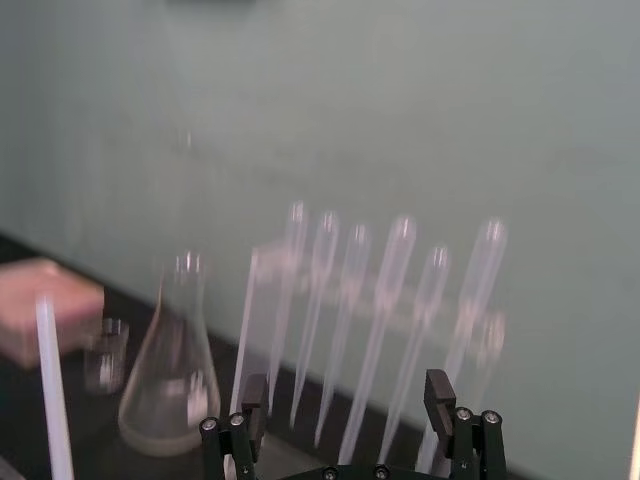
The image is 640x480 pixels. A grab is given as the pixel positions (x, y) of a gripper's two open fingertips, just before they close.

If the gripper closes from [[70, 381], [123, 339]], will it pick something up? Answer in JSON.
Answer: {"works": true}

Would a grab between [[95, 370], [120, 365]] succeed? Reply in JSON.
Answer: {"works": false, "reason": "too_narrow"}

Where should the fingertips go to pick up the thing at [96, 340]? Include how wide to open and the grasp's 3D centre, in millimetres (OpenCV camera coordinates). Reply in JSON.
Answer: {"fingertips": [[73, 365], [138, 358]], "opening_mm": 57, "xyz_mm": [-214, 114, 386]}

